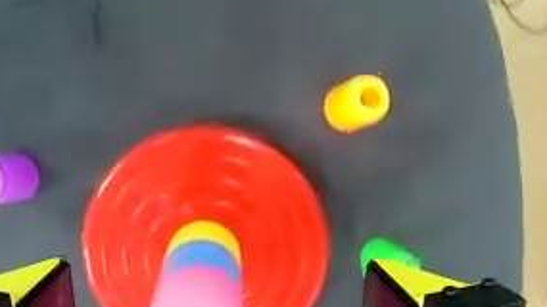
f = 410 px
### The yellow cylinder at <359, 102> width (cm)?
3.0

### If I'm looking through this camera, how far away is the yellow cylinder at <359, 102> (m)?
0.241

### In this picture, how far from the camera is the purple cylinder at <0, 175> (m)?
0.230

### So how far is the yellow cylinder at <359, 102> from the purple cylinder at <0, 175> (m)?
0.231

